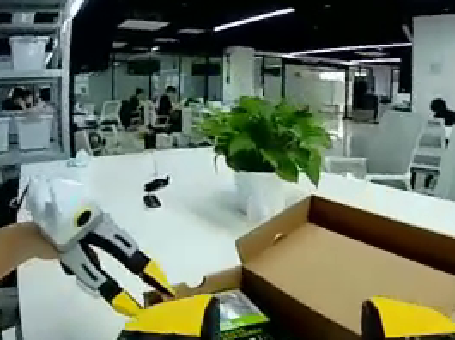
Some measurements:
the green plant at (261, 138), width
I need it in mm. Just about 179 millimeters.
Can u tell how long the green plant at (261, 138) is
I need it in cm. About 34.0 centimeters, I think.
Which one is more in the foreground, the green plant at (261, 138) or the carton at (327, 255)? I'd say the carton.
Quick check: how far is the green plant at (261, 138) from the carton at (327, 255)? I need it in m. Just about 0.473 meters.
